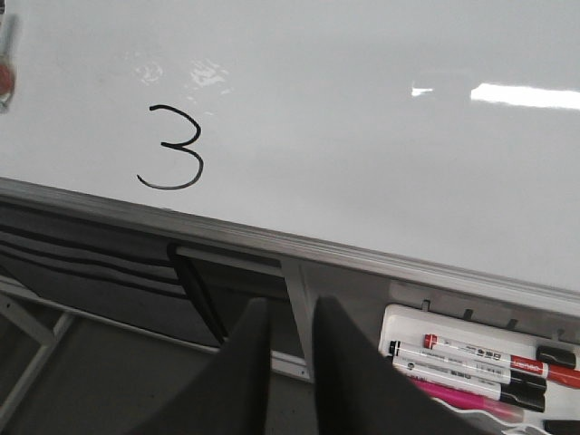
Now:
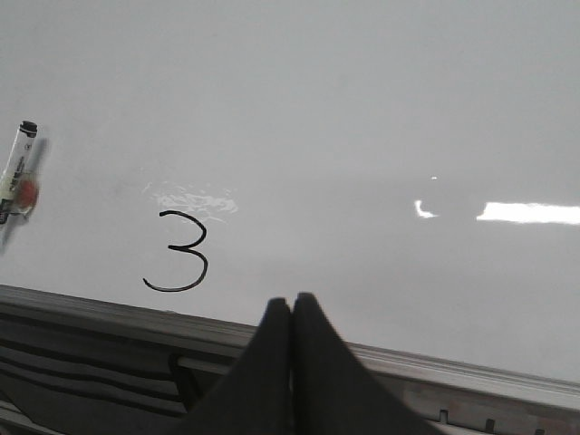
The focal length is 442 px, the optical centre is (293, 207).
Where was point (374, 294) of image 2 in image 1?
[372, 200]
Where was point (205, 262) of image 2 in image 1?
[200, 161]
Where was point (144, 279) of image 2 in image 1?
[138, 176]
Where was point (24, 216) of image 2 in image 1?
[4, 104]
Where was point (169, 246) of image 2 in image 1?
[161, 144]
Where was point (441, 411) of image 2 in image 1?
[424, 301]
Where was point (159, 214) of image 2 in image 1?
[149, 108]
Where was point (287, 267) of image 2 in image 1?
[285, 170]
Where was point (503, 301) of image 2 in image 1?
[499, 210]
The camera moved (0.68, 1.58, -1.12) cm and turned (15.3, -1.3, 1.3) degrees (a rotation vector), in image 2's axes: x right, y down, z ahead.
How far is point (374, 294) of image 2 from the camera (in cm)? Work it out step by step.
In image 1: (372, 200)
Lens distortion: small
Without the rotation = (372, 200) rotated by (-15.3, 1.3, -1.3) degrees = (386, 319)
Shift in y = 319 − 294 = 25 px
Pixels from centre = 319 − 207 = 112 px
Depth = (focal length × move down − pixels from centre × move ahead) / shift = (442 × 1.58 − 112 × (-1.12)) / 25 = (698.36 − (-125.44)) / 25 = 823.8 / 25 = 33.0 cm
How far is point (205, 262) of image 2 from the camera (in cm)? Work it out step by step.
In image 1: (200, 161)
Lens distortion: small
Without the rotation = (200, 161) rotated by (-15.3, 1.3, -1.3) degrees = (210, 282)
Shift in y = 282 − 262 = 20 px
Pixels from centre = 282 − 207 = 75 px
Depth = (focal length × move down − pixels from centre × move ahead) / shift = (442 × 1.58 − 75 × (-1.12)) / 20 = (698.36 − (-84)) / 20 = 782.36 / 20 = 39.1 cm
